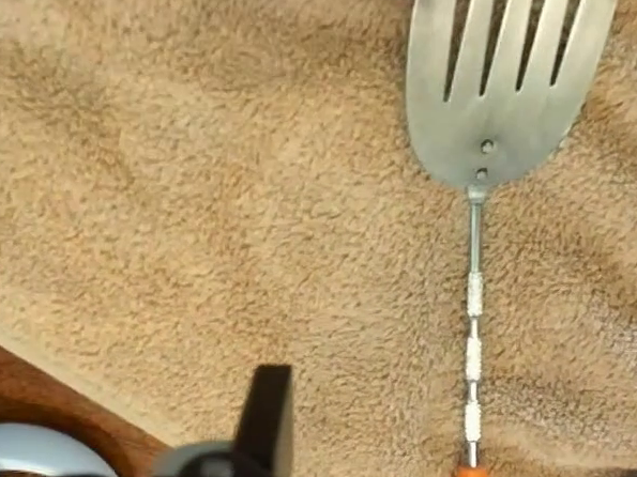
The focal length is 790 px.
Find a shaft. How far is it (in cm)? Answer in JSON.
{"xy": [476, 203], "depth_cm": 30.1}
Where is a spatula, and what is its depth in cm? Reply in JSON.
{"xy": [514, 3], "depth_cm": 25.7}
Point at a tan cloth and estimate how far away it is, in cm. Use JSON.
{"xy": [67, 112], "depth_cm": 26.8}
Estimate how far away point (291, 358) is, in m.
0.312
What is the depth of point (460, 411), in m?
0.331
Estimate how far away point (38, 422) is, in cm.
31.2
